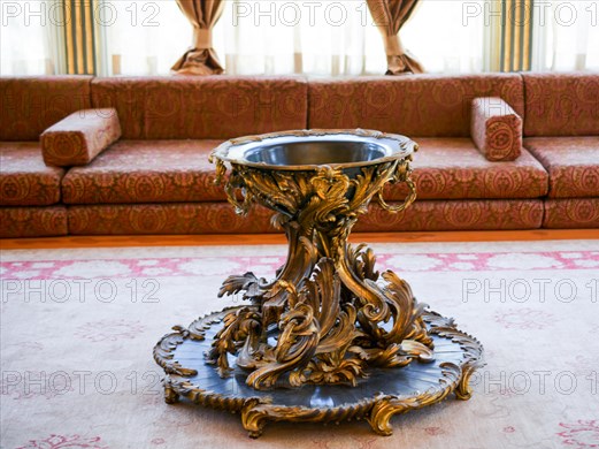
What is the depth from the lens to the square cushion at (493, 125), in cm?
529.7
